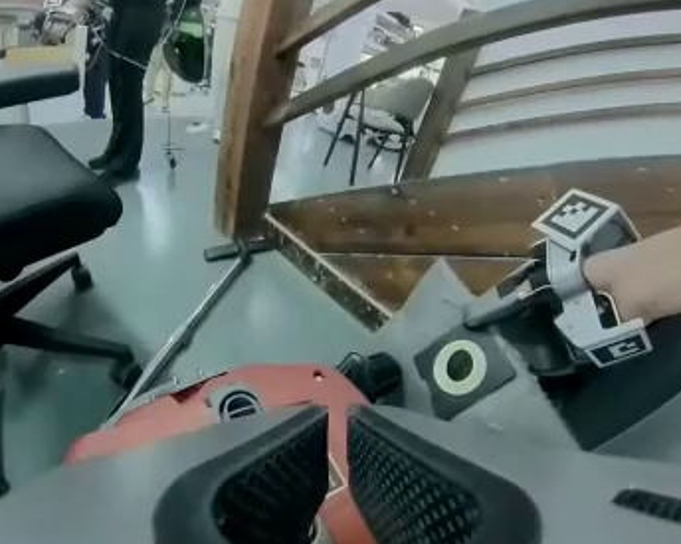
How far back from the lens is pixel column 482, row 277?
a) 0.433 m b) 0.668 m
b
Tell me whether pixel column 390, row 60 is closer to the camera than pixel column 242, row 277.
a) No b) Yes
b
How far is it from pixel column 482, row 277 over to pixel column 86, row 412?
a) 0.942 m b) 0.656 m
a
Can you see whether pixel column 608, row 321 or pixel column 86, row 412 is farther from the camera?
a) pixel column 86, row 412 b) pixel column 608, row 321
a
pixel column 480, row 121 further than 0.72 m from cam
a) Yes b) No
a
